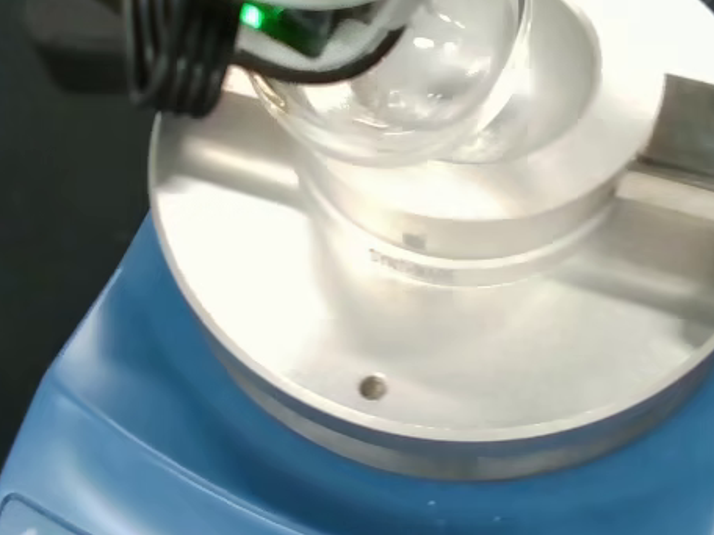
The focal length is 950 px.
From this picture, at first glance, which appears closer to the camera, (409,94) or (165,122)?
(409,94)

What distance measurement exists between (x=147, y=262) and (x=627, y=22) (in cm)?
12.7

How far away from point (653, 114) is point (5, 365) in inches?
8.09

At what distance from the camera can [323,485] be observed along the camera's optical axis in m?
0.214

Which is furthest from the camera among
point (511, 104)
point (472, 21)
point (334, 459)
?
point (334, 459)

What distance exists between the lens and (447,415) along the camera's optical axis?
18.7 cm

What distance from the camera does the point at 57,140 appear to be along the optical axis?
33.3 cm

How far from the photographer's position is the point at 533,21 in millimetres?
200

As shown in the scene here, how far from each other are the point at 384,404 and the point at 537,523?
1.95 inches

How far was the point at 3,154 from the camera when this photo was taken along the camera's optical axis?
33.1 cm

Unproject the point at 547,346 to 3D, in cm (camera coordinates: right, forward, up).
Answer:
(3.9, 19.4, -1.6)

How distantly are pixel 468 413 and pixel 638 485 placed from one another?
0.052 metres

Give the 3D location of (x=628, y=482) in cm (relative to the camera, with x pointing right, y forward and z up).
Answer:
(6.1, 21.3, -4.8)

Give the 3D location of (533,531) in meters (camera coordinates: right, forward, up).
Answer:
(0.039, 0.208, -0.058)

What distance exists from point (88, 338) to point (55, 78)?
0.202 feet

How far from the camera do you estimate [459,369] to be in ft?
0.629

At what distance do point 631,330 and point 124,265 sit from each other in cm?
12.6

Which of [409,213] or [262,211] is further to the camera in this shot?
[262,211]

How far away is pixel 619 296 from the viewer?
198 mm

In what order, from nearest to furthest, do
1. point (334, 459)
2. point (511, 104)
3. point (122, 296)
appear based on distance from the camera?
point (511, 104)
point (334, 459)
point (122, 296)

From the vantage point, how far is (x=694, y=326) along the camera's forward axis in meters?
0.194

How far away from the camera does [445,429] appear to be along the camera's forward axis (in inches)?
7.33
